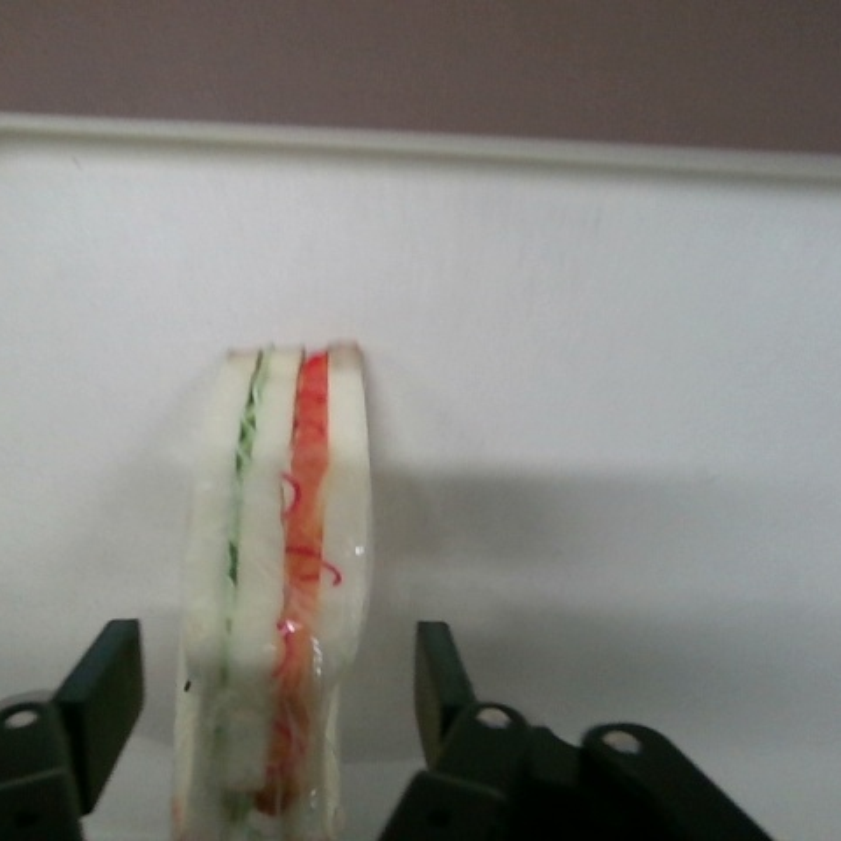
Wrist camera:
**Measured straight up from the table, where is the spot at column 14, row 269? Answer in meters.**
Around 0.000 metres

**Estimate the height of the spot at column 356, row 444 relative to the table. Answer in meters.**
Around 0.046 metres

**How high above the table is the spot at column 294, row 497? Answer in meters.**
Around 0.062 metres

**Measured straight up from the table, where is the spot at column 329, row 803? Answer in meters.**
Around 0.091 metres

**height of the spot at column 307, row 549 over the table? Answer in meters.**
Around 0.072 metres

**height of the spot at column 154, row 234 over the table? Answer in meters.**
Around 0.000 metres

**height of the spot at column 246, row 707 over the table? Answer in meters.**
Around 0.091 metres

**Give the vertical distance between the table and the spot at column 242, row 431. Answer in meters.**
Around 0.044 metres

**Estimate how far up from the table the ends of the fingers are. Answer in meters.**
Around 0.080 metres

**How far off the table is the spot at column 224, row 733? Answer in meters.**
Around 0.092 metres

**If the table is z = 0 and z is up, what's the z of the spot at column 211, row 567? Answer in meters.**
Around 0.074 metres

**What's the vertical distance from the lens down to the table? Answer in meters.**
Around 0.236 metres

